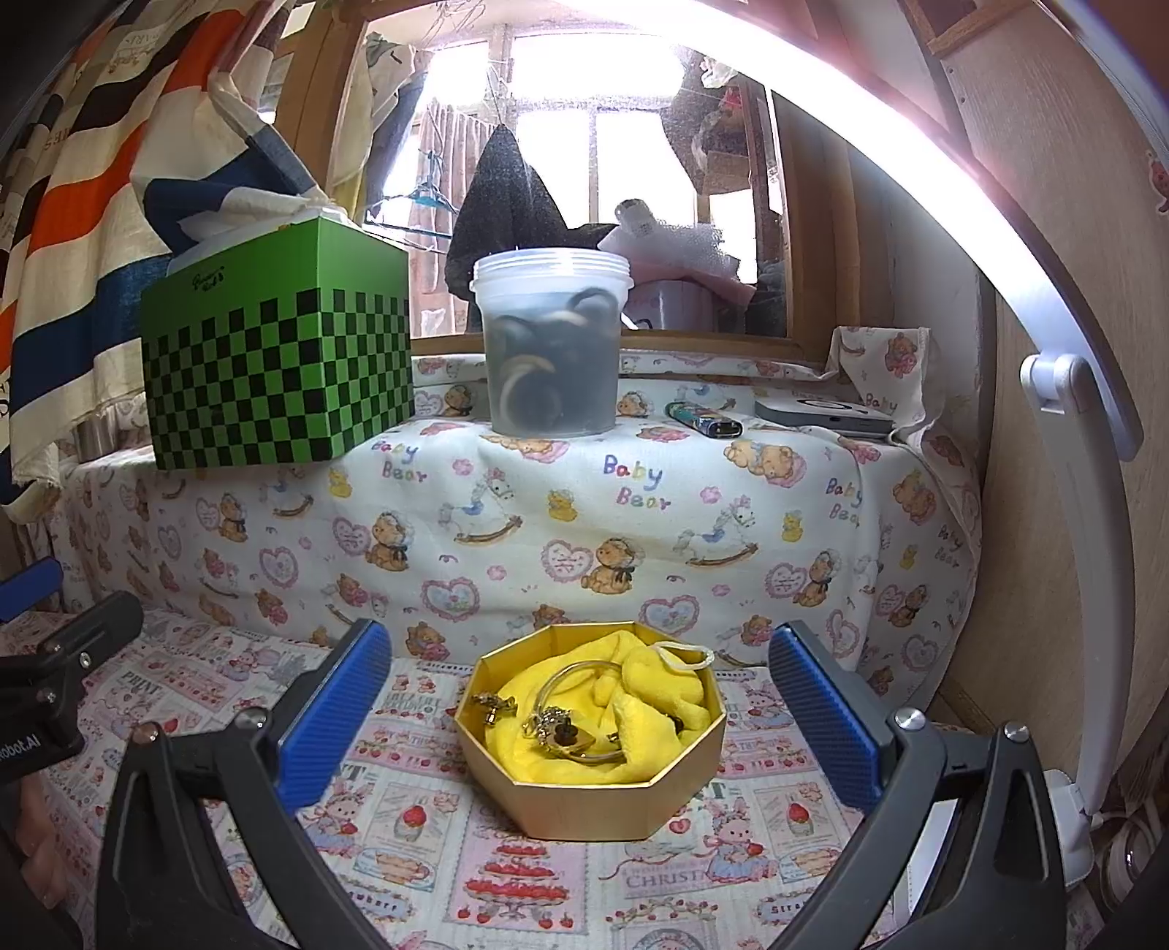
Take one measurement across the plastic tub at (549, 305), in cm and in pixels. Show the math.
Actual span: about 7.7 cm
Opposite edges: (484, 343), (619, 343)
Span in pixels = 619 - 484 = 135 px
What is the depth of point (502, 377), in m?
0.243
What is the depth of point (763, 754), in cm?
18.9
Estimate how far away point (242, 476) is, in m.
0.234
